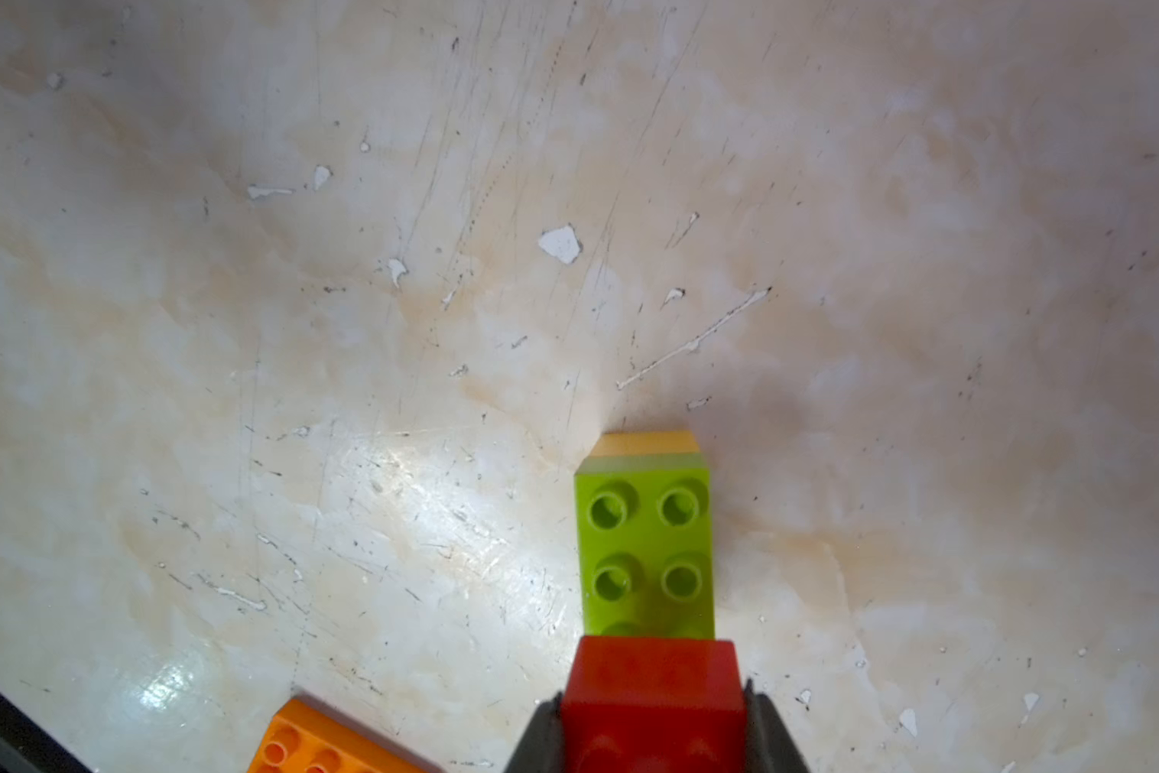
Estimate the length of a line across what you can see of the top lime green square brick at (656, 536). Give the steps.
Actual span ≈ 3.1 cm
Edges: (579, 539), (710, 534)
Span in pixels = √((710 − 579)² + (539 − 534)²) = 131 px
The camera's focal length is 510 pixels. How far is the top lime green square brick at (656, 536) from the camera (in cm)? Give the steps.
Depth = focal length × actual span ÷ span in pixels = 510 × 3.1 ÷ 131 = 12.1 cm
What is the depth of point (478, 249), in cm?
16.9
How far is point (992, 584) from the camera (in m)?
0.180
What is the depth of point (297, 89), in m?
0.164
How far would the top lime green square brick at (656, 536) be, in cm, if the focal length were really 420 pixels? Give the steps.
Depth = focal length × actual span ÷ span in pixels = 420 × 3.1 ÷ 131 = 9.9 cm
